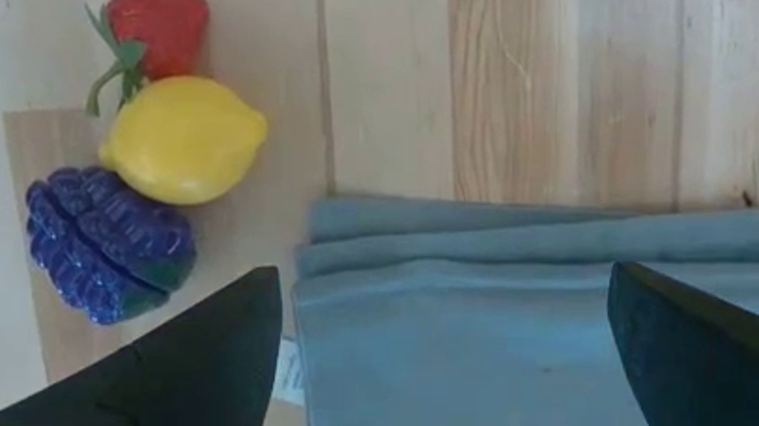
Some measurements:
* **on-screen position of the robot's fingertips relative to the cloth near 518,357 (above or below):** Above.
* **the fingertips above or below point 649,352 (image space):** Above.
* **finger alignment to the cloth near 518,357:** Right by 4 cm / down by 8 cm.
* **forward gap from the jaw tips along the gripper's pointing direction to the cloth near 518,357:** 9 cm.
